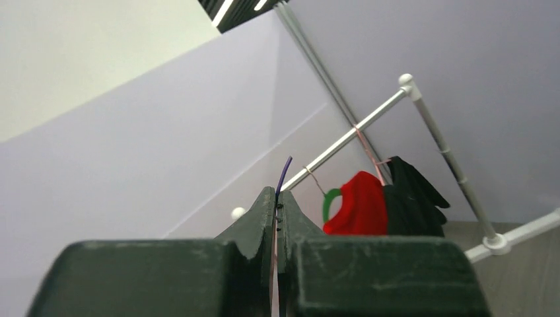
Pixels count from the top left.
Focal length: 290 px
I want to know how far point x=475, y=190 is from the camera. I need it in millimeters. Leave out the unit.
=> 889
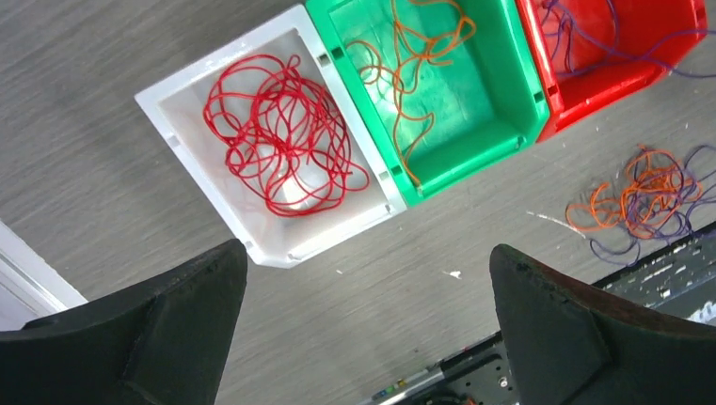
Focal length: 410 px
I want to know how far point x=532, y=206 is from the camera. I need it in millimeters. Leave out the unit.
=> 402
